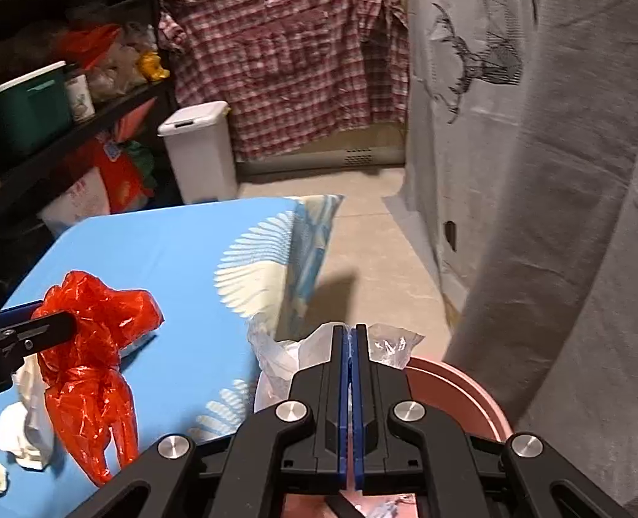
**Question:** Could you work out the distance between the point at (575,405) and the pink bin at pixel (478,396)?
A. 0.052 meters
B. 0.099 meters
**Answer:** B

**Question:** Could you work out the distance between the point at (498,315) and the point at (193,143)?
A. 1.010 meters
B. 1.925 meters
C. 3.669 meters
**Answer:** A

**Question:** Could you work out the distance between the point at (386,274) and the point at (151,199)?
A. 0.805 meters
B. 2.451 meters
C. 4.276 meters
D. 1.405 meters
**Answer:** A

